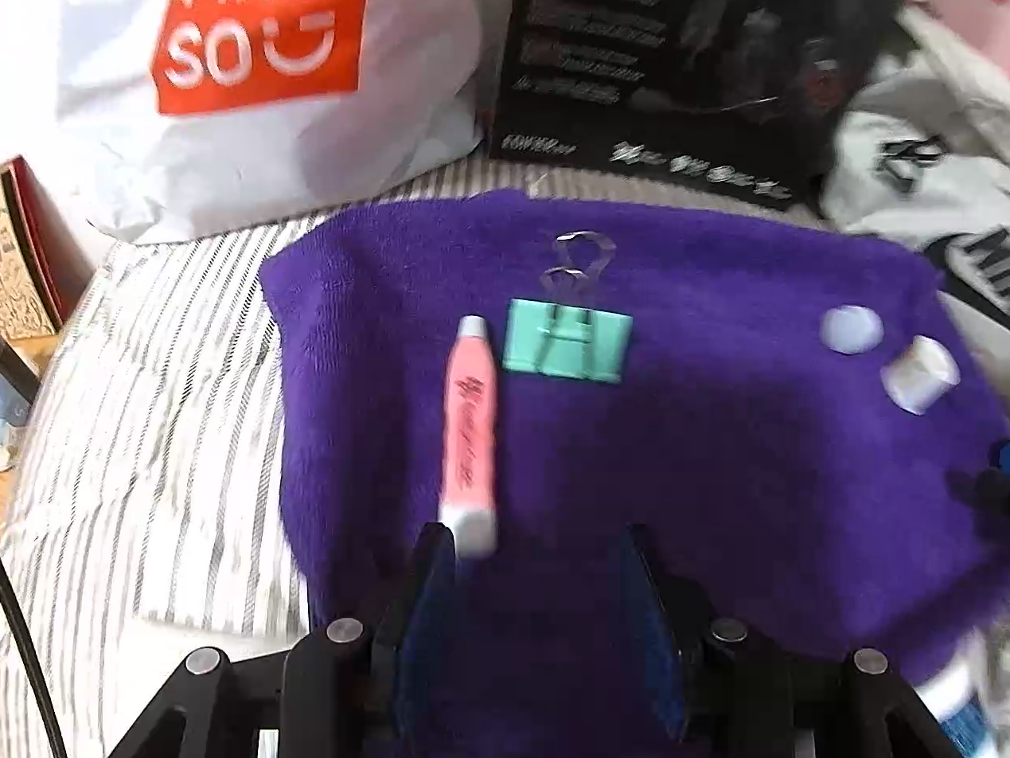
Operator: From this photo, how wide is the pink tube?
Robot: ~17 mm
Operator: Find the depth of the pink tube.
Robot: ~154 mm
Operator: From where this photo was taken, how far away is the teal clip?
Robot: ~176 mm
